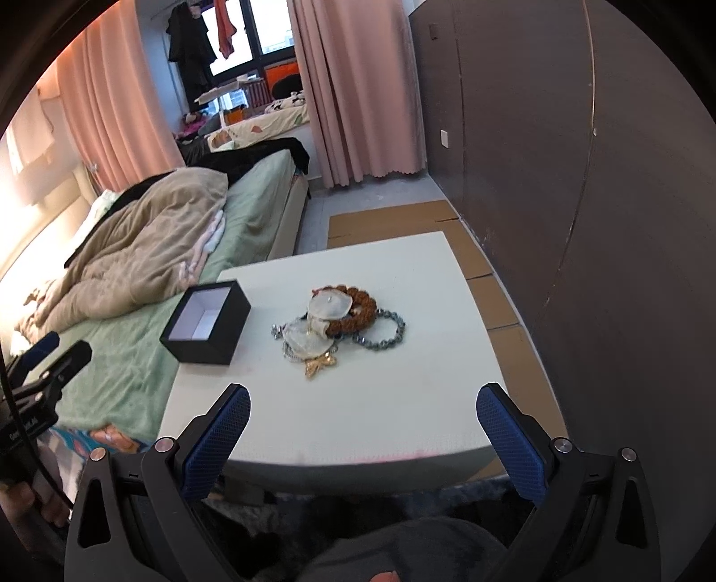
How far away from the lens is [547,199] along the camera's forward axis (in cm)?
55.7

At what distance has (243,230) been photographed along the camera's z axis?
690mm

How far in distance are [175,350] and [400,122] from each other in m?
1.69

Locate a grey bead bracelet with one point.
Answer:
(385,336)

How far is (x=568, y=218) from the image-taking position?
492mm

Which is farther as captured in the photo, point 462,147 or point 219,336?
point 462,147

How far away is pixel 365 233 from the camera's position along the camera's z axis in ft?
4.38

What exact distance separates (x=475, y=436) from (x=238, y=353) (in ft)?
1.05

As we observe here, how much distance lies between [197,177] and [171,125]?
1951 mm

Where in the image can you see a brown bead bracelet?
[358, 309]

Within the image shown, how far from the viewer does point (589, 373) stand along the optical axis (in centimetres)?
46.9

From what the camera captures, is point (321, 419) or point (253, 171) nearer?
point (321, 419)

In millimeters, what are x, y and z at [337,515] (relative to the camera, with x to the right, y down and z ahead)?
(-58, 487, 512)

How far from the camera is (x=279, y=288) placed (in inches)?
17.47

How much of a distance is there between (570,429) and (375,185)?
1734mm

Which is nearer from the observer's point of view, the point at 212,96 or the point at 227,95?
the point at 212,96

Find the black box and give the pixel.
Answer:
(206,323)

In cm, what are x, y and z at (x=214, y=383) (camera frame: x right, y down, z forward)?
(-20.2, 10.3, 33.0)

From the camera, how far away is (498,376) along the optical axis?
0.878ft

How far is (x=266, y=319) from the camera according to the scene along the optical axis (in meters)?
0.40
